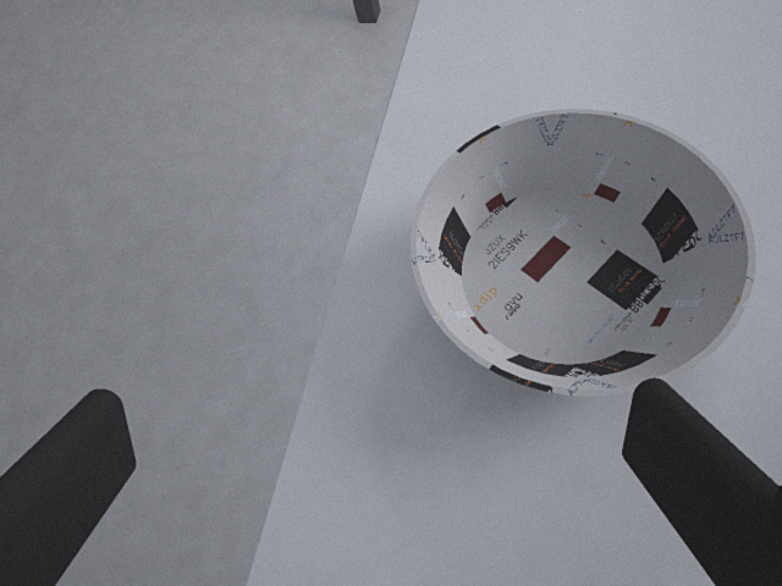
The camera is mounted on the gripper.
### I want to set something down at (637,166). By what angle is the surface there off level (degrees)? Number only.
62

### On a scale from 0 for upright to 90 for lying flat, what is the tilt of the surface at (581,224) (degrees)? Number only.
90

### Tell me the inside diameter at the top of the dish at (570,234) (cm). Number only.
11.7

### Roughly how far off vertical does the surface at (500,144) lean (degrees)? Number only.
27

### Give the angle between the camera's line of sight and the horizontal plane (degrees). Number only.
65

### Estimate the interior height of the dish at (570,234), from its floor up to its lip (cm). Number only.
3.1

